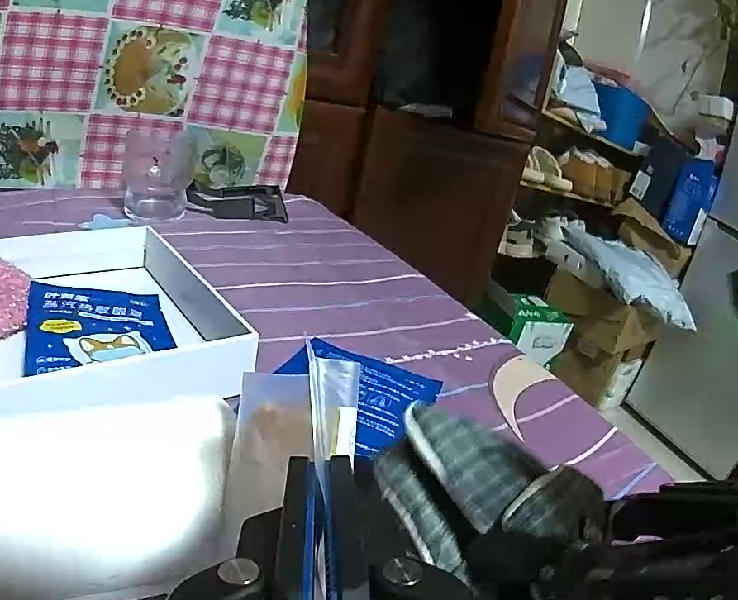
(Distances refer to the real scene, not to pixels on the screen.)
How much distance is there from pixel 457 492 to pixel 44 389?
7.23 inches

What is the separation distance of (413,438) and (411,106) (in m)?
0.666

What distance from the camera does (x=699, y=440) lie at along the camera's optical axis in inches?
52.35

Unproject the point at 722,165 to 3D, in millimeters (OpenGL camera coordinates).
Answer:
(1084, 424, -1230)

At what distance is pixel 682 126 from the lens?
4.771 ft

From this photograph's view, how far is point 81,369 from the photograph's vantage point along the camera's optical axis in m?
0.203

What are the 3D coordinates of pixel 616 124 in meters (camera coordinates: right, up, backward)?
(0.750, 0.532, -1.330)

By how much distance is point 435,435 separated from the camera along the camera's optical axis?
188 mm

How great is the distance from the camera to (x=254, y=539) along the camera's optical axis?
8.7cm

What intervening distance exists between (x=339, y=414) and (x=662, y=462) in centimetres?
158.1

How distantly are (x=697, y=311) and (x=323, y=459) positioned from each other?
5.292 ft

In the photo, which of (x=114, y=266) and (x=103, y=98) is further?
(x=103, y=98)

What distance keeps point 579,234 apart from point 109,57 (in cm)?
115.2

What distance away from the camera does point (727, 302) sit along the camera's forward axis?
1258mm

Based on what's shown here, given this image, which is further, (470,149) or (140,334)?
(470,149)

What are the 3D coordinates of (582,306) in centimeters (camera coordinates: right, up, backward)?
(54.2, -0.8, -120.8)

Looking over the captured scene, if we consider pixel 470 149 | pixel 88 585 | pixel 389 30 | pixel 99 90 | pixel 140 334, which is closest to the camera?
pixel 88 585

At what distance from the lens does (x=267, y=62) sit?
0.589 metres

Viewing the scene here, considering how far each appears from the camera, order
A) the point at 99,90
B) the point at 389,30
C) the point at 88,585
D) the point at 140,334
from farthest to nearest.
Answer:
the point at 389,30 > the point at 99,90 > the point at 140,334 > the point at 88,585

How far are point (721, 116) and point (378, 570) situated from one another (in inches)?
65.33

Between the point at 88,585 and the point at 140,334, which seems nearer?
the point at 88,585

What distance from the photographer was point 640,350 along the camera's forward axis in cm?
142.9

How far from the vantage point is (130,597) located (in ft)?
0.447
